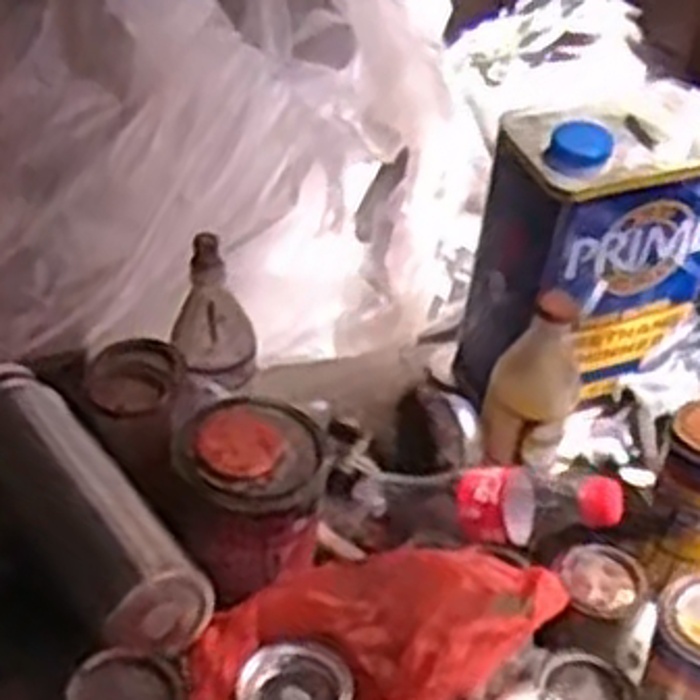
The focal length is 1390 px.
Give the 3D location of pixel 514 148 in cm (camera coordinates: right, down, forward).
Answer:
(11.7, -14.4, 100.8)

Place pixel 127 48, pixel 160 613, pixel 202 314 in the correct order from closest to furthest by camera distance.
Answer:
pixel 160 613
pixel 202 314
pixel 127 48

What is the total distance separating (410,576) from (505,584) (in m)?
0.072

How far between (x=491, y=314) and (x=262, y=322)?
24.1 centimetres

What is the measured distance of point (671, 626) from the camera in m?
0.851

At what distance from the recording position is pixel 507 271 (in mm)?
1085

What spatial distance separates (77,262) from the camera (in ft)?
3.544

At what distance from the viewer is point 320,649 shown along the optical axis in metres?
0.900

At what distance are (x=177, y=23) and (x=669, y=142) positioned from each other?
0.436m

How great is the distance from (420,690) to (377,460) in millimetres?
305

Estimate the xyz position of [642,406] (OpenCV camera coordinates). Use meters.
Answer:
(0.229, 0.044, 1.096)

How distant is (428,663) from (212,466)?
0.666 ft

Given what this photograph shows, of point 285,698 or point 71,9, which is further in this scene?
point 71,9

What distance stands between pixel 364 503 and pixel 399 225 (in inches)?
12.80

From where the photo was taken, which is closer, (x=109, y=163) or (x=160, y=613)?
(x=160, y=613)

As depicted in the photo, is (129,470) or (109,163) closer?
(129,470)

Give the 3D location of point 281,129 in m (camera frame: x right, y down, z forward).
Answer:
(-0.062, -0.199, 1.263)

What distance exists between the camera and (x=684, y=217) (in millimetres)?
1061

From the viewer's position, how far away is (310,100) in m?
1.293

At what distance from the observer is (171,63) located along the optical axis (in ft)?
3.903

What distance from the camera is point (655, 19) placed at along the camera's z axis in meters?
1.512

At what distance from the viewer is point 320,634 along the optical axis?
0.905 meters

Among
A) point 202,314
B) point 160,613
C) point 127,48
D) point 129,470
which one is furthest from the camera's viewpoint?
point 127,48
